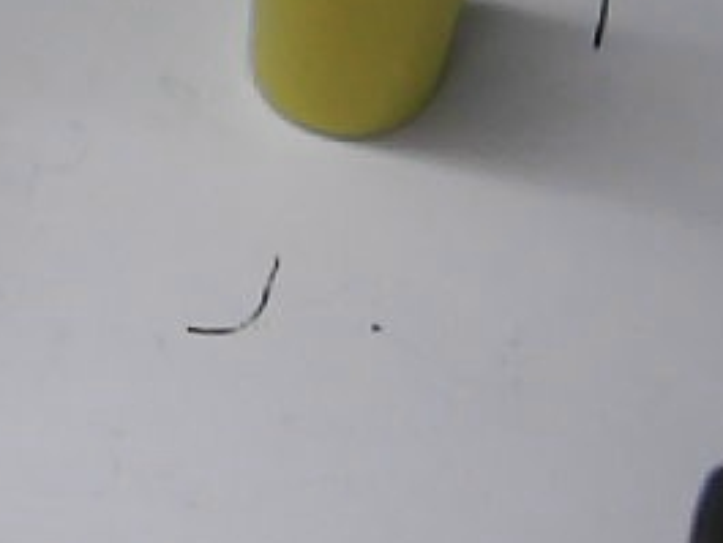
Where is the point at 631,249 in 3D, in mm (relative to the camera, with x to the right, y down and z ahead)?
(83, -7, 425)

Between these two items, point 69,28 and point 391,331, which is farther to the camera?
point 69,28

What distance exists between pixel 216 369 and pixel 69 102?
4.06 inches

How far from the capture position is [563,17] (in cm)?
46.1

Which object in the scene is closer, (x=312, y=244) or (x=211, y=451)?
(x=211, y=451)

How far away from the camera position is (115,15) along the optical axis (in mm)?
441

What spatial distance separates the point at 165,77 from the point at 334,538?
159 millimetres

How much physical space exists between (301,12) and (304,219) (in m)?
0.075

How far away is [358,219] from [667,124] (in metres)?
0.109

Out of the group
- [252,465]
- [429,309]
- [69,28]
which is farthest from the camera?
[69,28]

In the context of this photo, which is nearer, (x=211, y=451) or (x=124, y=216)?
(x=211, y=451)

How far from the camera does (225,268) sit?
406mm

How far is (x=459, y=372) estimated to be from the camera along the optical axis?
400 mm

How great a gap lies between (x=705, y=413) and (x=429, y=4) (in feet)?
0.475

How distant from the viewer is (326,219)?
41.7cm

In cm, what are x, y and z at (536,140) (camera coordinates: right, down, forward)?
(5.6, -4.2, 43.9)

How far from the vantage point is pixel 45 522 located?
0.366 meters

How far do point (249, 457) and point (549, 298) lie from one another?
105 millimetres

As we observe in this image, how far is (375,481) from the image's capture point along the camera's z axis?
0.383m

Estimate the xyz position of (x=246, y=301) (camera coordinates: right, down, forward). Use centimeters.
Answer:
(-3.4, 0.9, 40.2)

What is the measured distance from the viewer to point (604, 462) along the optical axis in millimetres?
393

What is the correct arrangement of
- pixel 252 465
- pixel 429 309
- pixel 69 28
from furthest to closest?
pixel 69 28 > pixel 429 309 > pixel 252 465

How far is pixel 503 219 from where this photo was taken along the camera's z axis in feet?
1.392
